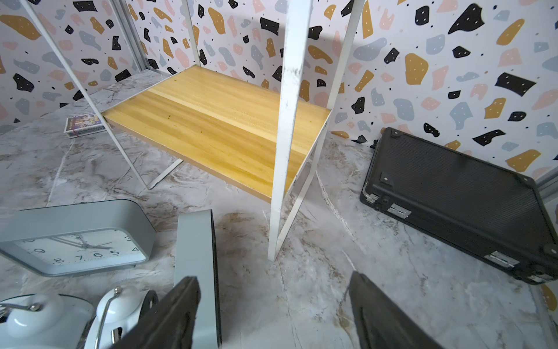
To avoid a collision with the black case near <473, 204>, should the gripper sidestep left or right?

left

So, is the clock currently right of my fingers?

no

